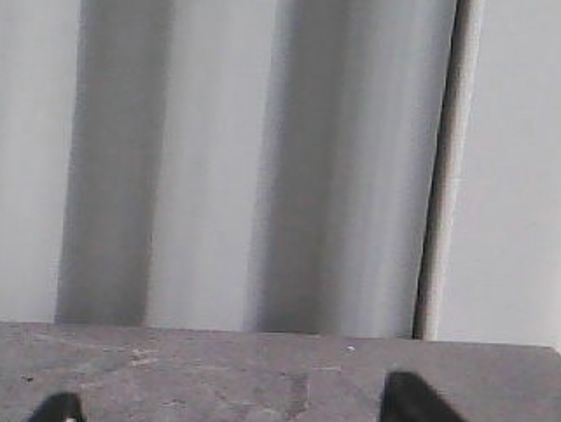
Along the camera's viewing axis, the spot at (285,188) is 768 mm out.
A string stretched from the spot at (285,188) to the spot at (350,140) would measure 72 mm.
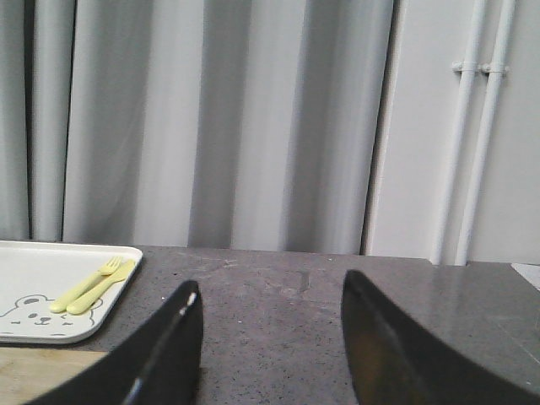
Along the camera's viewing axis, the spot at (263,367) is 441 mm out.
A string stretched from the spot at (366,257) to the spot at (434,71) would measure 349 mm.
